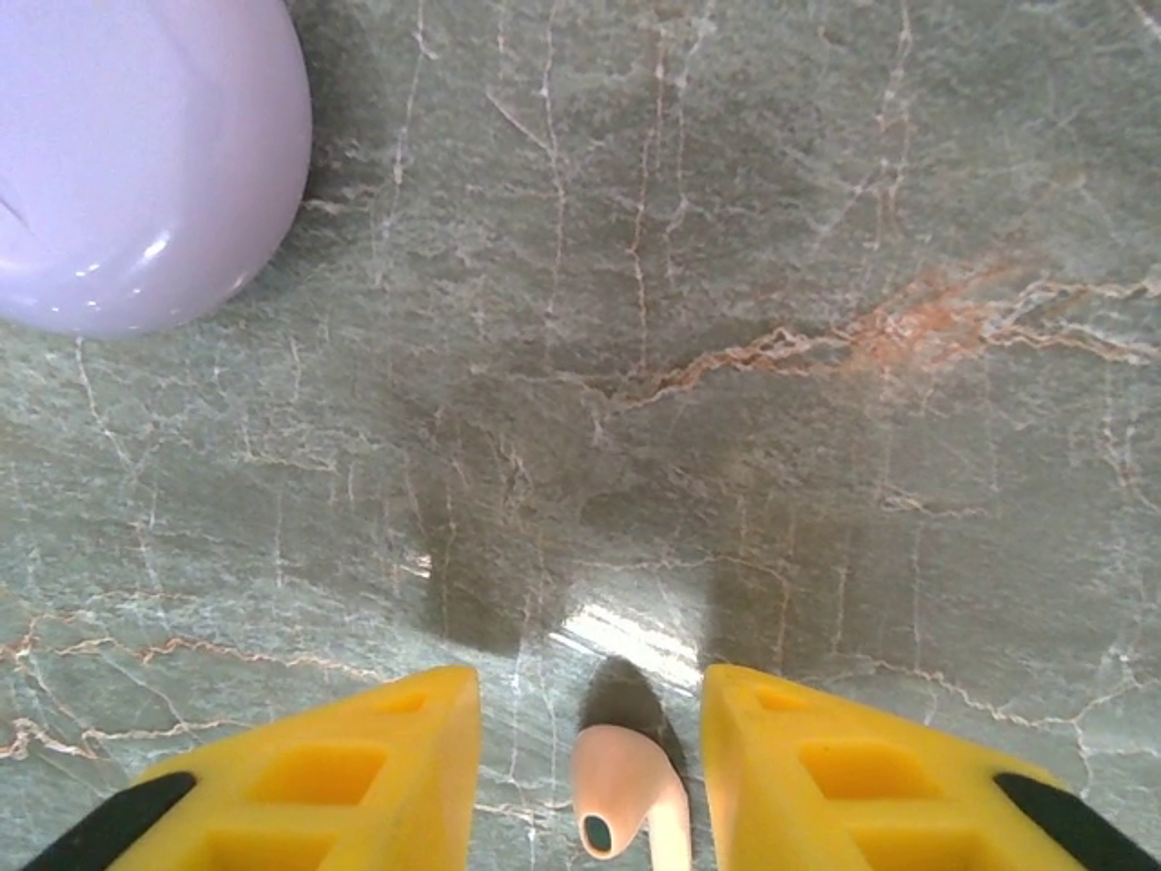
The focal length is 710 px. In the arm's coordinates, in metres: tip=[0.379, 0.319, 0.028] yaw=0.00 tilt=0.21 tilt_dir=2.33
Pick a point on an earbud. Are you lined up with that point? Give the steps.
Earbud: pixel (621, 799)
Going straight down, the gripper lands at: (598, 660)
Gap right in the image ~ 0.005 m
Gap up in the image ~ -0.016 m
Image right, in the arm's axes = (cos(yaw), sin(yaw)) = (cos(0.00), sin(0.00)) = (1.000, 0.000)
Image up, in the arm's axes = (-sin(yaw), cos(yaw)) = (0.000, 1.000)
Move = gap right * image right + gap up * image up = 0.005 * (1.000, 0.000) + (-0.016) * (0.000, 1.000) = (0.005, -0.016) m
Goal = tip + move = (0.379, 0.319) + (0.005, -0.016) = (0.384, 0.303) m
Distance to move = sqrt(0.005**2 + (-0.016)**2) = 0.017 m
Lined up (within 0.02 m)? 0.017 < 0.02, so yes
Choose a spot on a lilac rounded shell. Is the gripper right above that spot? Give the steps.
Lilac rounded shell: pixel (127, 146)
Going straight down, the gripper lands at: (598, 660)
Gap right in the image ~ -0.042 m
Gap up in the image ~ 0.067 m
Image right, in the arm's axes = (cos(yaw), sin(yaw)) = (cos(0.00), sin(0.00)) = (1.000, 0.000)
Image up, in the arm's axes = (-sin(yaw), cos(yaw)) = (0.000, 1.000)
Move = gap right * image right + gap up * image up = -0.042 * (1.000, 0.000) + 0.067 * (0.000, 1.000) = (-0.042, 0.067) m
Goal = tip + move = (0.379, 0.319) + (-0.042, 0.067) = (0.337, 0.386) m
Distance to move = sqrt((-0.042)**2 + 0.067**2) = 0.079 m
Lined up (within 0.02 m)? 0.079 >= 0.02, so no
